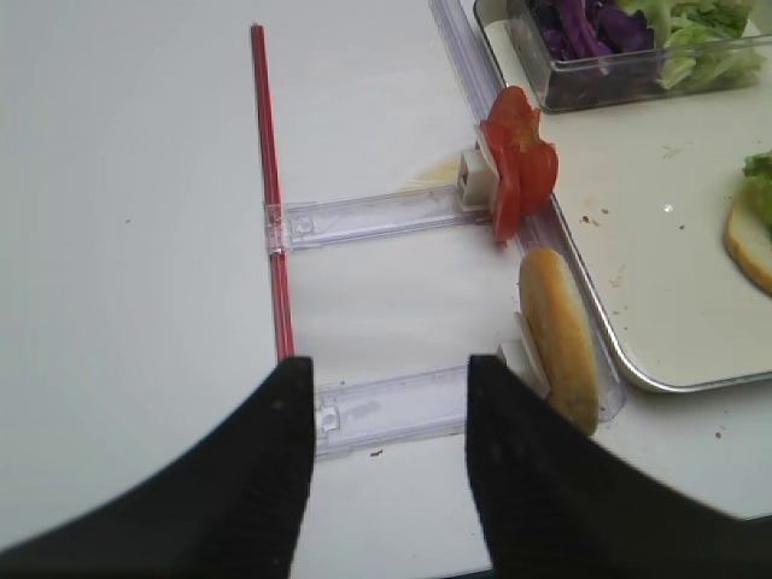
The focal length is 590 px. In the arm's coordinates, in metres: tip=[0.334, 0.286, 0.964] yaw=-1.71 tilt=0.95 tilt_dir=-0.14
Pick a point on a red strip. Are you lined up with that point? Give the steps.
Red strip: pixel (280, 288)
Going straight down, the gripper lands at: (387, 548)
Offset right in the picture ≈ -0.068 m
Offset up in the picture ≈ 0.151 m
Picture right, in the arm's axes = (cos(yaw), sin(yaw)) = (cos(-1.71), sin(-1.71)) = (-0.139, -0.990)
Picture up, in the arm's axes = (-sin(yaw), cos(yaw)) = (0.990, -0.139)
Move = offset right * picture right + offset up * picture up = -0.068 * (-0.139, -0.990) + 0.151 * (0.990, -0.139) = (0.159, 0.046) m
Goal = tip + move = (0.334, 0.286) + (0.159, 0.046) = (0.493, 0.332) m
Length of the move = sqrt(0.159^2 + 0.046^2) = 0.166 m
Lined up (within 0.02 m)? 0.166 >= 0.02, so no
